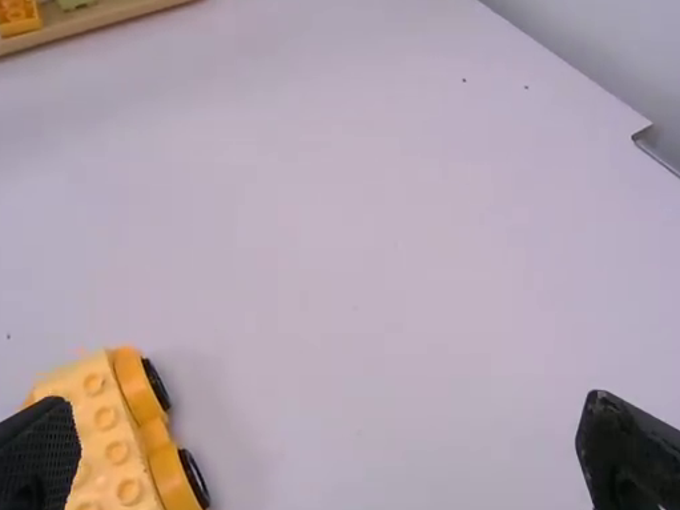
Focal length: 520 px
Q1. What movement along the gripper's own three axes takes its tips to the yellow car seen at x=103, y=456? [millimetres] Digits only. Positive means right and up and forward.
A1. (-86, -93, 72)

